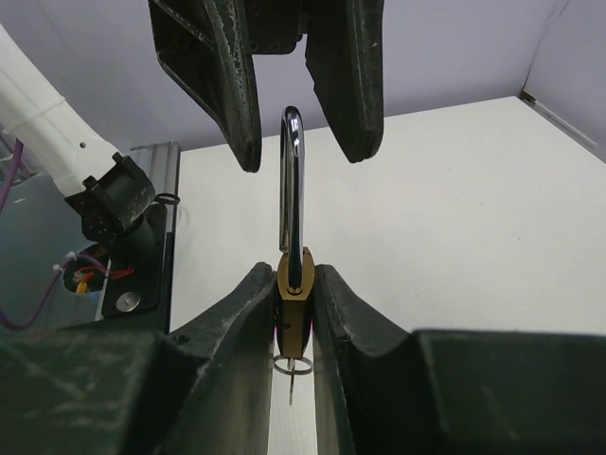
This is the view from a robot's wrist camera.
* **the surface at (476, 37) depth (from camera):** 70.3 centimetres
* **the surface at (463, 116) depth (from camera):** 72.8 centimetres
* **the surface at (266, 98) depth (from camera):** 71.0 centimetres
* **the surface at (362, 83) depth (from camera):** 11.2 centimetres
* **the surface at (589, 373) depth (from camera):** 3.2 centimetres
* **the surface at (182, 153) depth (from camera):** 71.5 centimetres
